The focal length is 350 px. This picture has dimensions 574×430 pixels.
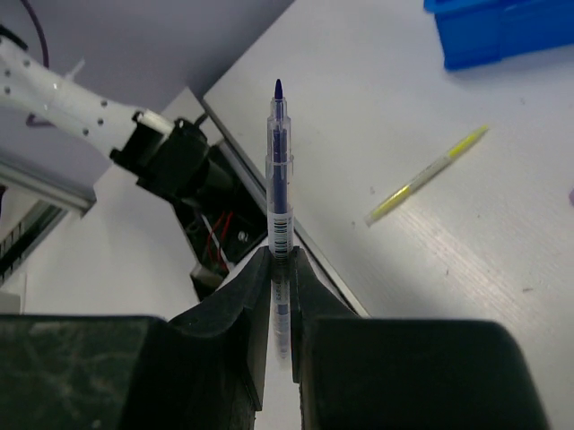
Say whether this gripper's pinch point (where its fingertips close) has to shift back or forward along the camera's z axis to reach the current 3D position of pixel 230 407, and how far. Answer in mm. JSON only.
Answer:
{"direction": "back", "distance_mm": 79}

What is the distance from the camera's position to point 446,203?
32.1 centimetres

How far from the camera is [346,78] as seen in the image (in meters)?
0.454

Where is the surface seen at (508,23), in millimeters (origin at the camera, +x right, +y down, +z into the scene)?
(192, -169, 312)

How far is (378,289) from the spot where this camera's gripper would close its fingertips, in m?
0.197

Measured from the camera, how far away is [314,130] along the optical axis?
446 mm

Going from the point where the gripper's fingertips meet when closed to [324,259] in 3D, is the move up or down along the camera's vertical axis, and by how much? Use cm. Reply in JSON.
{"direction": "down", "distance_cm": 2.9}

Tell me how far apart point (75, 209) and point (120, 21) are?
34.9cm

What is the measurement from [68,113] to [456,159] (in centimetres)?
39.5

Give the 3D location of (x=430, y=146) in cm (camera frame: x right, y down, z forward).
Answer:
(13.6, -6.6, 35.3)

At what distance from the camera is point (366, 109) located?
415mm

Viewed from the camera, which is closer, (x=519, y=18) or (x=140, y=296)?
(x=519, y=18)

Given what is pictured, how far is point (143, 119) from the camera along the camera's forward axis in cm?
35.8

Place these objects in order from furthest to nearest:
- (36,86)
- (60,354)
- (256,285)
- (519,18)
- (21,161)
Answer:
(21,161) > (36,86) > (519,18) > (256,285) > (60,354)

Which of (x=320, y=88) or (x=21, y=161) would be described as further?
(x=21, y=161)

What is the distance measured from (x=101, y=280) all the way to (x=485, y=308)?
53.2cm

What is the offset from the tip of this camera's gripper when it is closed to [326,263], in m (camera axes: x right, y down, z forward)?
(0.038, 0.033, 0.210)

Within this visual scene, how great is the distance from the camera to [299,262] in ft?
0.404

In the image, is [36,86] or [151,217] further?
[151,217]

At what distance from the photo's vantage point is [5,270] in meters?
0.754

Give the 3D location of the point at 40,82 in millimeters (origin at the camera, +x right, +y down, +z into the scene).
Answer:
(-266, -135, 363)

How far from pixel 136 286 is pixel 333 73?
0.404m

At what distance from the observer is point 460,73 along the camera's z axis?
0.368m

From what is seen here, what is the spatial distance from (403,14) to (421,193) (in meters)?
0.262

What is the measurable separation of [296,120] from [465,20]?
22.3cm

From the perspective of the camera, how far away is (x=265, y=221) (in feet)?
1.370

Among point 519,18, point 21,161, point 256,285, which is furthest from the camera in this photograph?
point 21,161
